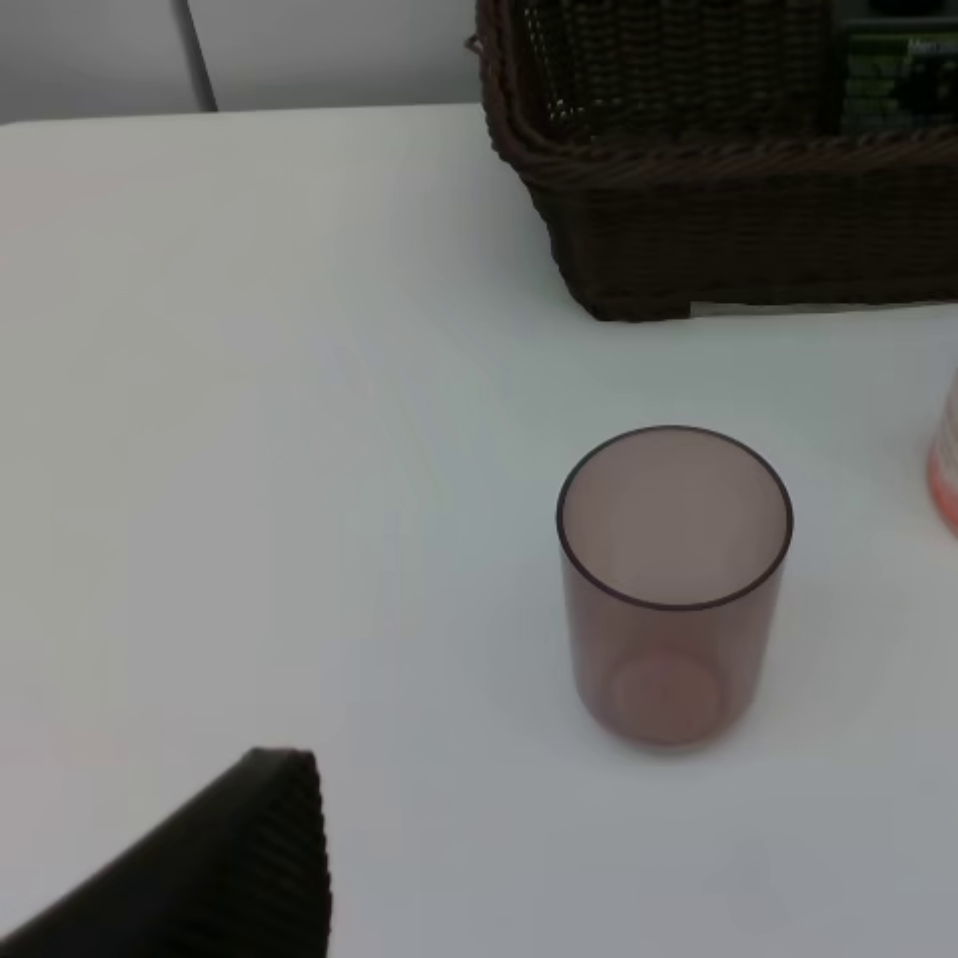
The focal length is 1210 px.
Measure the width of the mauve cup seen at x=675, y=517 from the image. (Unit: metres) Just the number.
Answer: 0.061
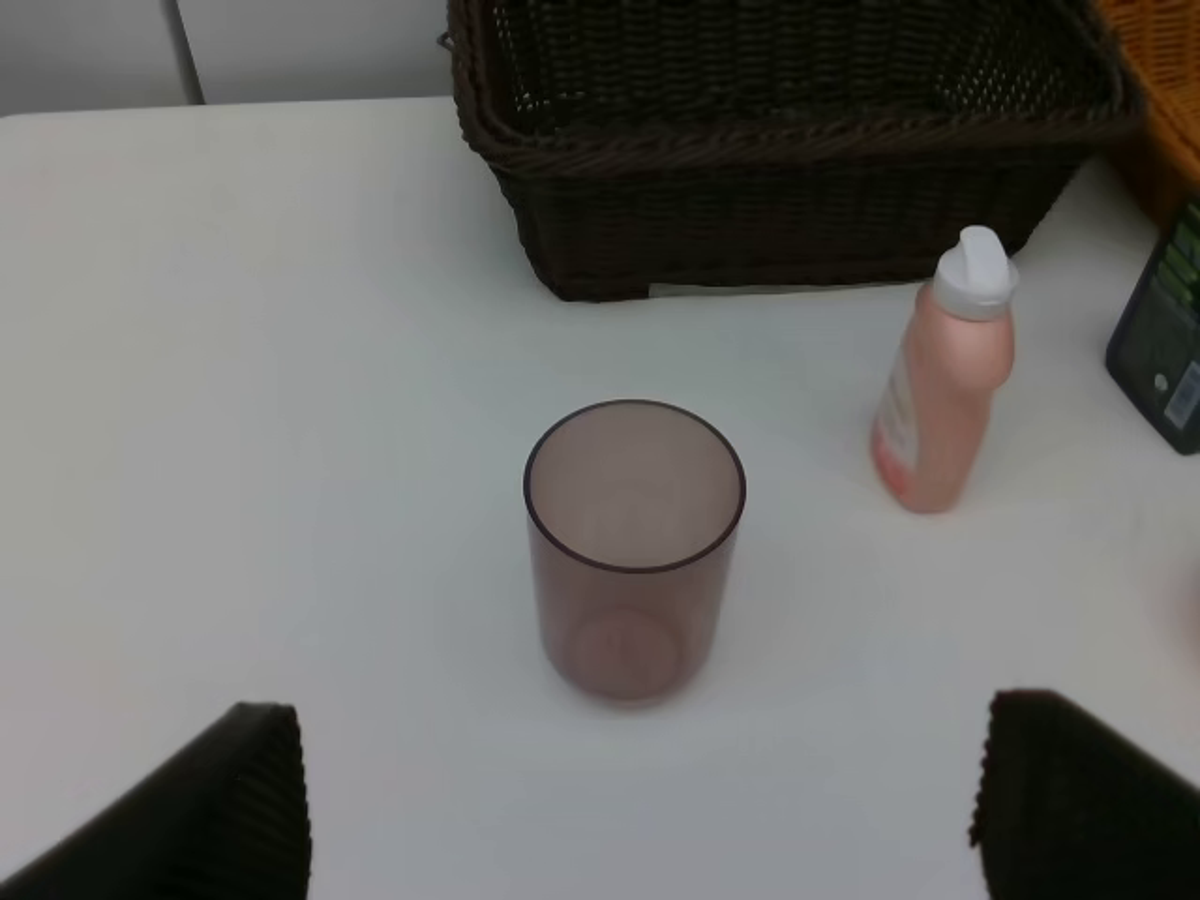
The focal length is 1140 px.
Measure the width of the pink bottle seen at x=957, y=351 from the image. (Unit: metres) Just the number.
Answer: 0.040
